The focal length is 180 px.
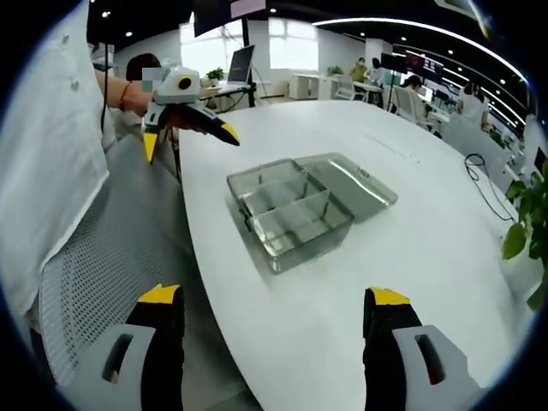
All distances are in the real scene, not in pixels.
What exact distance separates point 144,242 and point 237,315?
143 mm

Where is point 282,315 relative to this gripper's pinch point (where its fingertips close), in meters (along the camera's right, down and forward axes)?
(0.005, 0.052, 0.045)

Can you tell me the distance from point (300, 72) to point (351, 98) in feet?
7.833

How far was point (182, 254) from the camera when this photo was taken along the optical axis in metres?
0.241

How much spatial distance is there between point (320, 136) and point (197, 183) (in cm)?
36.9

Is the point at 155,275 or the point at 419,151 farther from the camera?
the point at 419,151

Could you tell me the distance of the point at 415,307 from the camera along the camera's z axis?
0.497 ft

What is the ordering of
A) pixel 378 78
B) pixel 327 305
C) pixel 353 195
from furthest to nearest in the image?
1. pixel 378 78
2. pixel 353 195
3. pixel 327 305

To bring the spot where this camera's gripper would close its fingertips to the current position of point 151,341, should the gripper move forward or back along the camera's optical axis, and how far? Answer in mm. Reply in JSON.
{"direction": "back", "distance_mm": 77}

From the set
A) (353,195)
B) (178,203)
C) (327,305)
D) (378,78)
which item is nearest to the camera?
(327,305)

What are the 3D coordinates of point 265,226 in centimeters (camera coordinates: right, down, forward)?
(-1.2, 2.1, 22.5)

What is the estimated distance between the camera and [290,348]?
14.4 cm

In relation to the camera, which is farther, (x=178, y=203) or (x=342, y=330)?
(x=178, y=203)

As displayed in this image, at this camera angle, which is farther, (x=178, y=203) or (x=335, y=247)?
(x=178, y=203)

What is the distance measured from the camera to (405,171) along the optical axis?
14.38 inches

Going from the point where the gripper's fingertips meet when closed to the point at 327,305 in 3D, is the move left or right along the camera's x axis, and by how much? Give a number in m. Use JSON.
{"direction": "right", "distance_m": 0.055}

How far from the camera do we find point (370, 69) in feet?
9.142

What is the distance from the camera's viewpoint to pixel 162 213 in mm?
254

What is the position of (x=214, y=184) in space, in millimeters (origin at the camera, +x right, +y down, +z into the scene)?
(-118, -49, 340)

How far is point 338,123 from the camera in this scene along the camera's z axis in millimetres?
595

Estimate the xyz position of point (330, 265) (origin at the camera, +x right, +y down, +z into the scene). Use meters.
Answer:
(0.070, 0.070, 0.212)

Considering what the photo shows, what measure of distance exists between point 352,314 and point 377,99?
430.2 cm

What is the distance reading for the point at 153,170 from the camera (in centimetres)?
27.9

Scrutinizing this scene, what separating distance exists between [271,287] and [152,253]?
15.4 cm

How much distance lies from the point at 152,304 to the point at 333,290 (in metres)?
0.182

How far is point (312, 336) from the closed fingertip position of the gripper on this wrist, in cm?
8.2

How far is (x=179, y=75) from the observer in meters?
0.187
